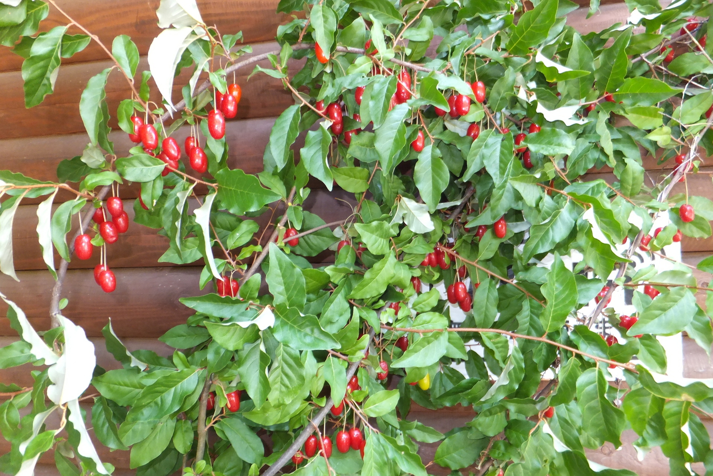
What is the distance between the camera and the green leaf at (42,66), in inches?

Roughly 18.4 inches.

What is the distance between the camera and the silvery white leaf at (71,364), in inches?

Roughly 16.2 inches.

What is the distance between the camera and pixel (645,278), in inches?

Roughly 20.5 inches.

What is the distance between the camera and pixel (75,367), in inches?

Roughly 16.2 inches.

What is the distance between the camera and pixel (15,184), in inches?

Roughly 17.8 inches.

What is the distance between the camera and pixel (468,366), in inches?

Roughly 23.5 inches.

